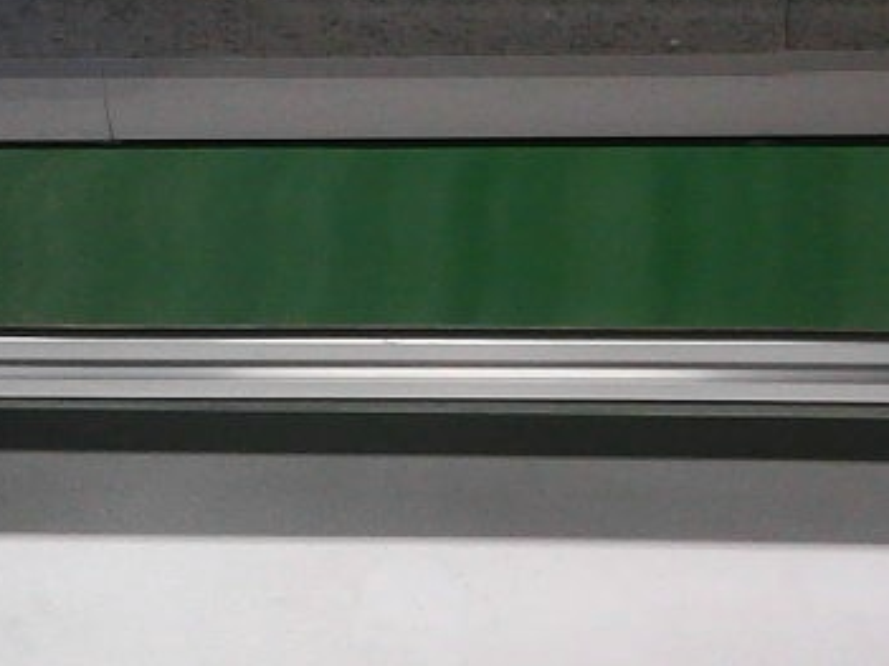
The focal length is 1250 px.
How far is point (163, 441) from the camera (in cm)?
43.1
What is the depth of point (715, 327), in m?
0.358
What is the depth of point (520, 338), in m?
0.360
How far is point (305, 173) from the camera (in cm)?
46.7
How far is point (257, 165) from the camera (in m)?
0.477
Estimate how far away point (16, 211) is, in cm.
44.4
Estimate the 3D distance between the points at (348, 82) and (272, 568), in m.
0.374
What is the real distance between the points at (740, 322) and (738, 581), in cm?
7.4
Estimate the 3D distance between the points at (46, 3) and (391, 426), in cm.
37.1
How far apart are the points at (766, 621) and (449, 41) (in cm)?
40.5
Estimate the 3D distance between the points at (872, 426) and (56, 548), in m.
0.266
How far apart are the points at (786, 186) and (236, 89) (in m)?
0.364
